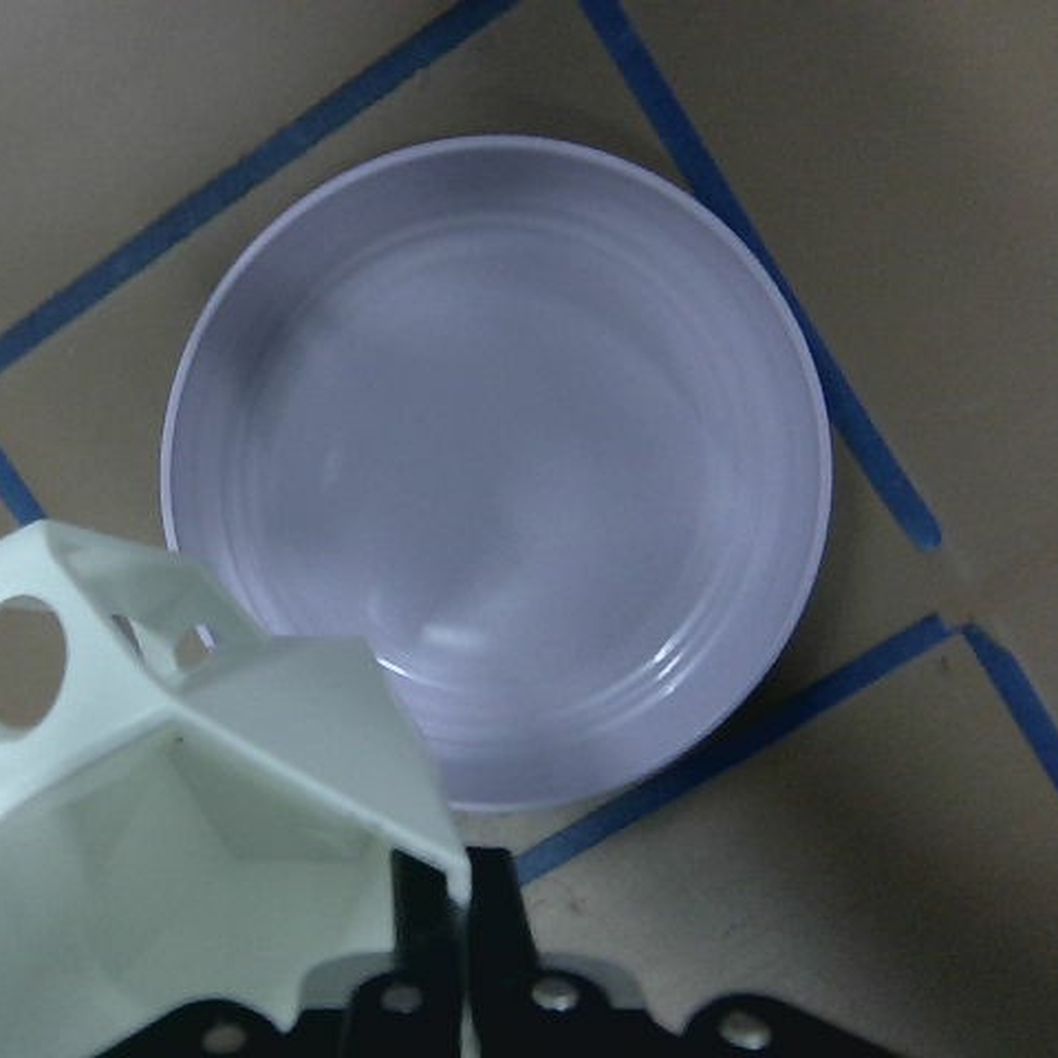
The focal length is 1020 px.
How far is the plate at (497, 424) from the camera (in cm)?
30.3
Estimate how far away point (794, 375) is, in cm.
29.6
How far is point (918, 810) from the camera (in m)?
0.335
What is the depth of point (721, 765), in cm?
33.6
